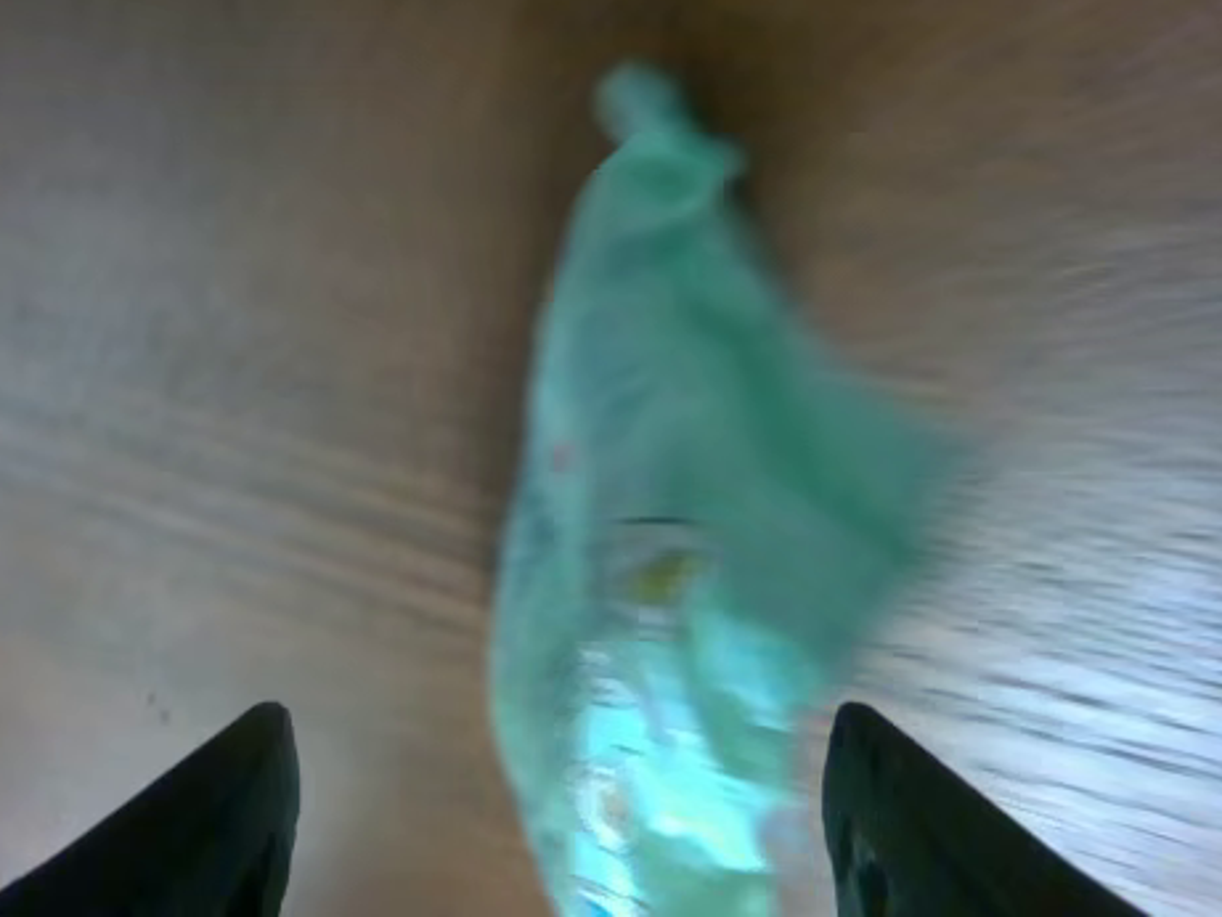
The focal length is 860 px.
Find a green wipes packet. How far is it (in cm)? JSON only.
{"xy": [727, 478], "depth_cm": 14.0}
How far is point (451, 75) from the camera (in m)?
0.13
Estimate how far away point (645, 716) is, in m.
0.16
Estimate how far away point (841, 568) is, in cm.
14.5
